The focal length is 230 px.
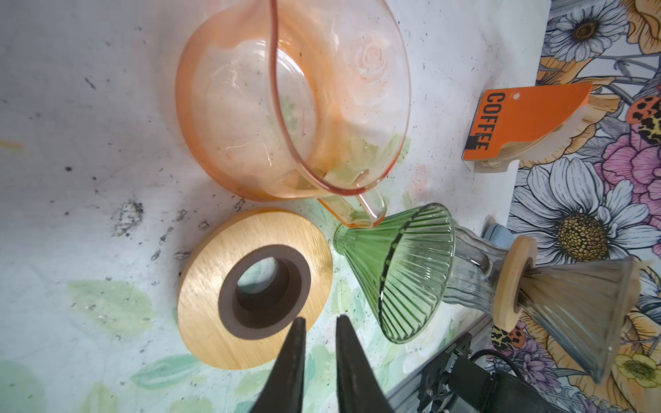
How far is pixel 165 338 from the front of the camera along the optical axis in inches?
5.54

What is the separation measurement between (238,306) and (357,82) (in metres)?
0.189

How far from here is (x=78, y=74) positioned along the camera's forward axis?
0.103m

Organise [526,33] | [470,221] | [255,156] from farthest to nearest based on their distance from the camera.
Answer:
[526,33], [470,221], [255,156]

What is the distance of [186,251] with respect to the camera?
14.0 centimetres

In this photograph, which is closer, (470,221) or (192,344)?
(192,344)

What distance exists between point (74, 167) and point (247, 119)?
0.086m

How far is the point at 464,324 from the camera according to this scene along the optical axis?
1.623 ft

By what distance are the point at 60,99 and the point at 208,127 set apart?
59 mm

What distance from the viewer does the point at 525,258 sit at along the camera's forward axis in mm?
235

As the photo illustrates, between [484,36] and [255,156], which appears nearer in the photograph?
[255,156]

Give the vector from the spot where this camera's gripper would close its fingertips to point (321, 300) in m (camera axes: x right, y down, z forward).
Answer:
(0.000, 0.024, 0.089)

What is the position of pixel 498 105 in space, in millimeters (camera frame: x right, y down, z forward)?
(264, -131, 347)

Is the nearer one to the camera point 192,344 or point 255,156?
point 192,344

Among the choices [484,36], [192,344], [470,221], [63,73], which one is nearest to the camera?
[63,73]

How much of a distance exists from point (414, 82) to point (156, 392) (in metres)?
0.330

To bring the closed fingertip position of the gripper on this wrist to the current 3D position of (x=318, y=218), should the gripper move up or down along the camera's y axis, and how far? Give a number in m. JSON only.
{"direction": "up", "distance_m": 0.035}

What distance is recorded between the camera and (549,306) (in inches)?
8.50

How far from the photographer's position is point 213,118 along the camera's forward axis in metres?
0.139

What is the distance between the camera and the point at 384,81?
0.226 metres

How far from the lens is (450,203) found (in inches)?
14.28

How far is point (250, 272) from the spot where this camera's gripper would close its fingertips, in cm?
9.0

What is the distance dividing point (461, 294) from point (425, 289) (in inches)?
4.38

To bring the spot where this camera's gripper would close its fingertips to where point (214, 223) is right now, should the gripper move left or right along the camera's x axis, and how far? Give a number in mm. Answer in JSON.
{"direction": "left", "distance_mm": 68}

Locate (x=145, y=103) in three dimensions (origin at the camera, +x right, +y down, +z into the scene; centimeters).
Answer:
(-9.0, -4.6, 11.9)

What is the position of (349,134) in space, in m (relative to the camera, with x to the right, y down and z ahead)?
(0.025, -0.054, 0.209)

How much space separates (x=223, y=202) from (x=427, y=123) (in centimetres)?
25.3
